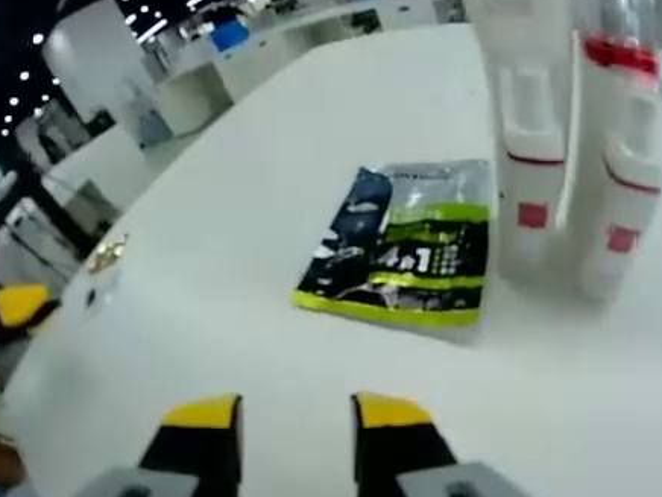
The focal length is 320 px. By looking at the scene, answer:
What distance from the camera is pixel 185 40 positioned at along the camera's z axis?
400.3 cm

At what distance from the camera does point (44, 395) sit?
0.208 m

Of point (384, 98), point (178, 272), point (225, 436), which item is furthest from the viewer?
point (384, 98)

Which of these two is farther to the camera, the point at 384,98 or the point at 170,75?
the point at 170,75

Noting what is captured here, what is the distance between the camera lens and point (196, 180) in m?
0.409

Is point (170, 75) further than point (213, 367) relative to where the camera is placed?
Yes

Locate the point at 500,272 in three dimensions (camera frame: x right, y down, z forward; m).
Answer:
(0.101, 0.014, 0.170)

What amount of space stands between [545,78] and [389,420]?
5.45 inches

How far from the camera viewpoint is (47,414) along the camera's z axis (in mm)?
190

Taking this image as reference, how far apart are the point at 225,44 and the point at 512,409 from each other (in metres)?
3.128

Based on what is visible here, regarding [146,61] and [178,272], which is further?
[146,61]

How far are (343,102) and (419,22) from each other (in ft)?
6.026

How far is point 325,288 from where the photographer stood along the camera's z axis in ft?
0.664

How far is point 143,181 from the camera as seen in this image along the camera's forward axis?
173.3cm

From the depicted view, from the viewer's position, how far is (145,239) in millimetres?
345

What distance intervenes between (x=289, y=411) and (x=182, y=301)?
0.141m

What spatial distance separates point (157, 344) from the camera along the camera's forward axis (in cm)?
21.7

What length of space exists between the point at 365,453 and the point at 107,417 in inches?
8.76

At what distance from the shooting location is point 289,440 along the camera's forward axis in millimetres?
142

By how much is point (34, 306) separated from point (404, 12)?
226.7cm

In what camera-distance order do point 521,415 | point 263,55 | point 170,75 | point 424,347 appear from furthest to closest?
point 170,75
point 263,55
point 424,347
point 521,415

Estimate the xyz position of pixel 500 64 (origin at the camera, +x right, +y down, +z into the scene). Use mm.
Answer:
(76, -79, 108)

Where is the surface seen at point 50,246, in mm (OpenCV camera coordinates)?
(-1391, -17, 1135)
